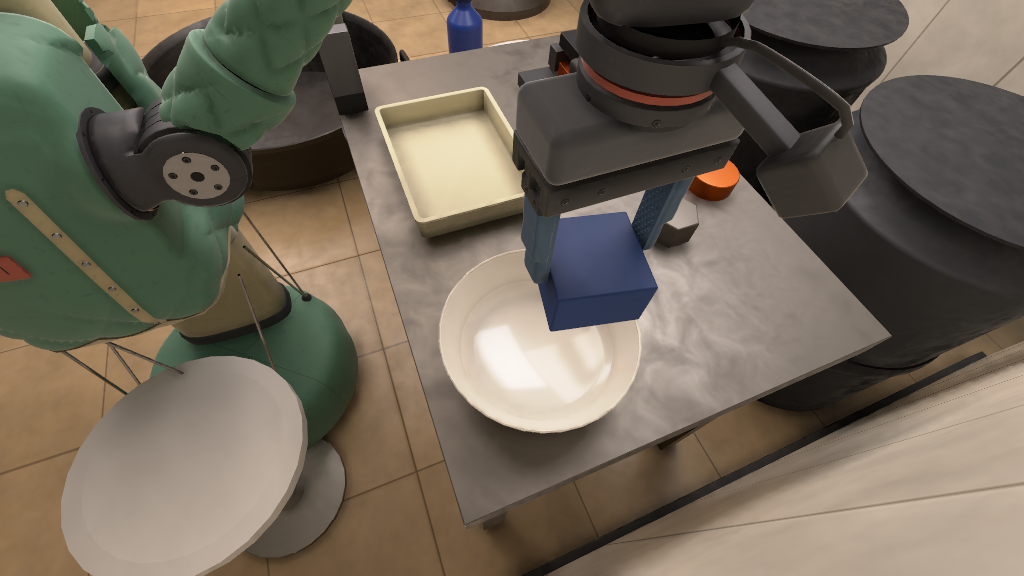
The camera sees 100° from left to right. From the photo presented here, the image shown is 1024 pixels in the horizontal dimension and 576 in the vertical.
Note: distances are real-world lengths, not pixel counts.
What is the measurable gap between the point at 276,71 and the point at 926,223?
1.16 meters

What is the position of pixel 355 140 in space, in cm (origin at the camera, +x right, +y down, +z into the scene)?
(-30.7, -29.0, 85.3)

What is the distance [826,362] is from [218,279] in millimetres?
1024

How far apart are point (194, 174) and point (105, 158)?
9.3 centimetres

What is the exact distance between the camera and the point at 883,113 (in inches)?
36.63

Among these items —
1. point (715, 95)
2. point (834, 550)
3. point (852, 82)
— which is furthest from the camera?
point (852, 82)

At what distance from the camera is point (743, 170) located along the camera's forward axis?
4.231ft

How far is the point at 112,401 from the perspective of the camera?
1.34m

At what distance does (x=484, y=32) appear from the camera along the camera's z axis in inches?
101.92

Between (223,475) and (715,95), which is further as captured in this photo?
(223,475)

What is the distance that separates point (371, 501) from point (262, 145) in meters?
1.62

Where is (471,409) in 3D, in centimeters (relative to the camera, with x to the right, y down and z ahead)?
(-5.4, 16.3, 58.2)

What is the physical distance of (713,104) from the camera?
7.86 inches

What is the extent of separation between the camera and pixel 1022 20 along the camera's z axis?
1219mm

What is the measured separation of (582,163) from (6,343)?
210.2 cm

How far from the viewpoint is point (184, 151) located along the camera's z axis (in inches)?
22.69

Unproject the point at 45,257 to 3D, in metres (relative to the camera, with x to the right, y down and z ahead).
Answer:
(-0.643, -0.042, 0.599)

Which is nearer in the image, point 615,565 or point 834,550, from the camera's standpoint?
point 834,550

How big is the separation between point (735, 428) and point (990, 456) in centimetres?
115.1

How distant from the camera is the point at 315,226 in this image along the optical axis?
1.75m

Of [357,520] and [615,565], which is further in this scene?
[357,520]

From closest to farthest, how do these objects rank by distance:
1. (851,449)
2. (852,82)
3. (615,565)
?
1. (615,565)
2. (851,449)
3. (852,82)

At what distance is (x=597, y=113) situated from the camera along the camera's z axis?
191mm
